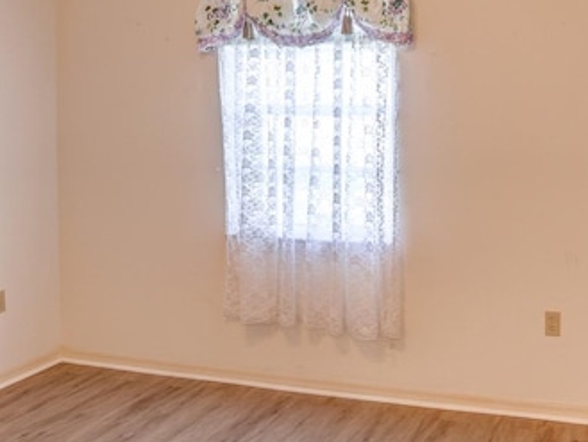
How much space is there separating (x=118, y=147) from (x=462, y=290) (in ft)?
6.27

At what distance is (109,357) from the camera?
16.5 feet

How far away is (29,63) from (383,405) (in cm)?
248

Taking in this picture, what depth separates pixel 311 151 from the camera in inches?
176

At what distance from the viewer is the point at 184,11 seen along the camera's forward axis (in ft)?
15.4

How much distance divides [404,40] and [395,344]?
1.41 m

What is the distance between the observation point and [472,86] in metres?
4.28

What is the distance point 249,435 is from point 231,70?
176 cm

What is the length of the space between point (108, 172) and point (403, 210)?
62.8 inches

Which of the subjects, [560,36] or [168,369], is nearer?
[560,36]

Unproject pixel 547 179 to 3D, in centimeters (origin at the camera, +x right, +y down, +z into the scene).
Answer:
(110, -18, 421)

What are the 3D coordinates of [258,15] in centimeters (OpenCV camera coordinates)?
(-17, -98, 451)

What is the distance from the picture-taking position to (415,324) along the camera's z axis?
4456mm

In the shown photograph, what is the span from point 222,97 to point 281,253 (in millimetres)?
817

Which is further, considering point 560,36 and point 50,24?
point 50,24

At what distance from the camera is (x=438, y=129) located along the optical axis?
4337 millimetres

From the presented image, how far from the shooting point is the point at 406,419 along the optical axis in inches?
168

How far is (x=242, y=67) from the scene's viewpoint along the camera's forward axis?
4.57 metres

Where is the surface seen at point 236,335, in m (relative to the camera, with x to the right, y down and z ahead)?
(-0.29, 0.59, 4.76)

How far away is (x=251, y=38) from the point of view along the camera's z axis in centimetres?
453
